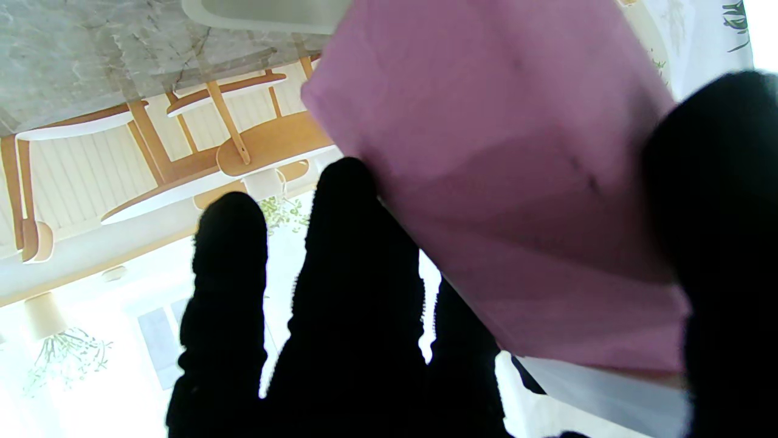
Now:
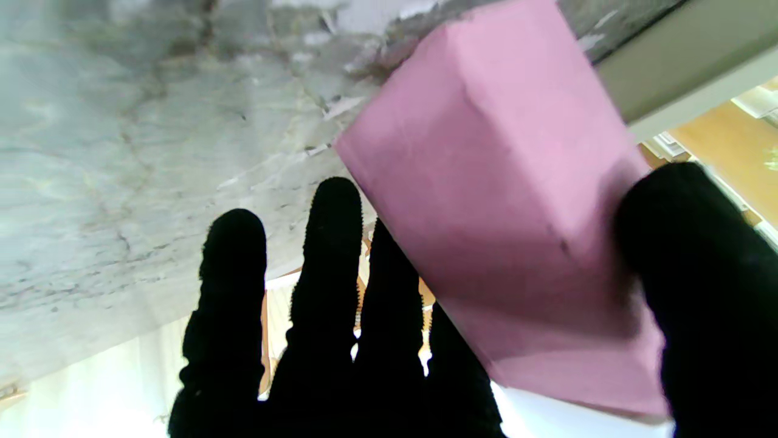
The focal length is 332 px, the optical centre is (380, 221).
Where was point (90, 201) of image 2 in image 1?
out of view
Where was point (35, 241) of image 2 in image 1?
out of view
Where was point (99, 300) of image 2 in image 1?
out of view
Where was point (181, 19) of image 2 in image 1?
out of view
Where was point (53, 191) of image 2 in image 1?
out of view
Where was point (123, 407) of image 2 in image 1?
out of view
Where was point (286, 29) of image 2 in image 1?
out of view
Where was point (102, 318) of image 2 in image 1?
out of view
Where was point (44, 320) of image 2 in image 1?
out of view
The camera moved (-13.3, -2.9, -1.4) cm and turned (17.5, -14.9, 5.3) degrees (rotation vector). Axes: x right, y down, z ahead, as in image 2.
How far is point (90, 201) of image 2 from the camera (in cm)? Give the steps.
In image 1: out of view, so can't triangulate
Estimated depth: about 11.0 cm
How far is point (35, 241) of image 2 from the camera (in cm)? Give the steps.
In image 1: out of view, so can't triangulate
Estimated depth: about 11.8 cm
